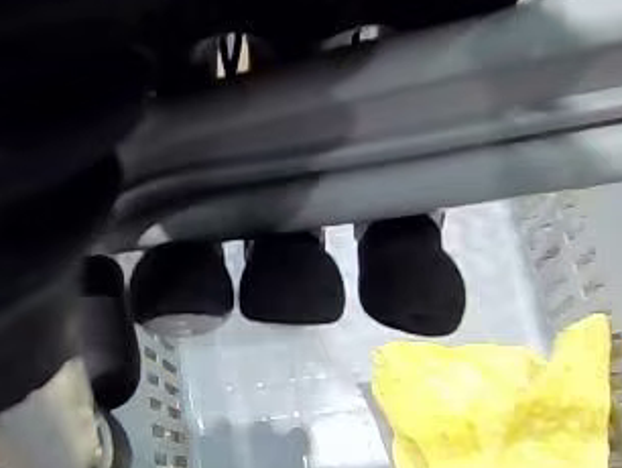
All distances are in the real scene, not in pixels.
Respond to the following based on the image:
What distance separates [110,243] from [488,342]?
0.949ft

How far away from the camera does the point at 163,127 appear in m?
0.083

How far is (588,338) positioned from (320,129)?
0.255 m

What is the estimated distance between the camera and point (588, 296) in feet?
1.029

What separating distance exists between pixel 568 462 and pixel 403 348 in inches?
3.41

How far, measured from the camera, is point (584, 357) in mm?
300

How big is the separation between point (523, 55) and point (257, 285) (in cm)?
5.7

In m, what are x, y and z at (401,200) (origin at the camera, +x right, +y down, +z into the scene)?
(0.013, -0.005, 0.097)

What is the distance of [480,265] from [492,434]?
10.3cm

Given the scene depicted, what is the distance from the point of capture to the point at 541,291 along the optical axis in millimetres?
354

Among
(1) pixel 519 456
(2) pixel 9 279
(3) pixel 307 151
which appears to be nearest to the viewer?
(2) pixel 9 279

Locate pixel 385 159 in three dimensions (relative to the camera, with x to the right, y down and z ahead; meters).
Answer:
(0.010, -0.010, 0.093)

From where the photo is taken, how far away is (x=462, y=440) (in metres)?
0.302

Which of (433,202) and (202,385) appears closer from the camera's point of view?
(433,202)

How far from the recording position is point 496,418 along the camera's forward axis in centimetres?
30.3

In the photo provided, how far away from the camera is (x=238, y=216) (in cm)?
9.5

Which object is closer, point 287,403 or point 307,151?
point 307,151

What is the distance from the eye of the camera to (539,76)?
0.085m

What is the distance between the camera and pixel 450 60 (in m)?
0.081

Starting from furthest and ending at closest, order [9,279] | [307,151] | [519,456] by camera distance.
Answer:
[519,456] > [307,151] > [9,279]

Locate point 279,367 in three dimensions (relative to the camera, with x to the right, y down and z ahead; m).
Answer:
(-0.017, 0.075, 0.348)

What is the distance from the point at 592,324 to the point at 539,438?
5.6 cm

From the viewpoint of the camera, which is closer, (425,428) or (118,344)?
(118,344)
